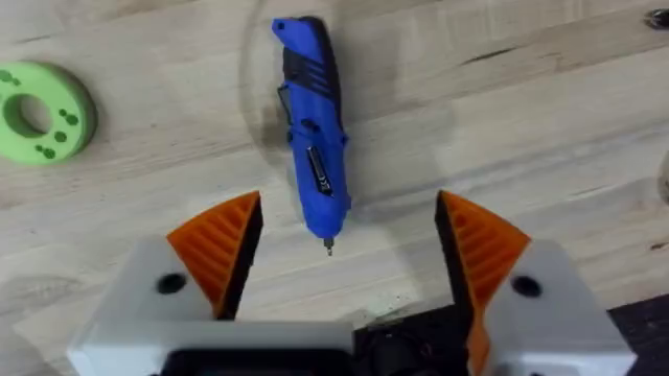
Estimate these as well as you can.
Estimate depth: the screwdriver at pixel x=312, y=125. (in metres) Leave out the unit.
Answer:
0.333
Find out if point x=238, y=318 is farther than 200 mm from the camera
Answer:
Yes
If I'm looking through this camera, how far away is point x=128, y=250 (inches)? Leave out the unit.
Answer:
15.5
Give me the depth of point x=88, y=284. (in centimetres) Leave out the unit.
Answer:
40.1
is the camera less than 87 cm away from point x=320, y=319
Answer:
Yes
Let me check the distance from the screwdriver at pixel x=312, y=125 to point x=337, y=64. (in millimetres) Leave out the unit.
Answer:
69
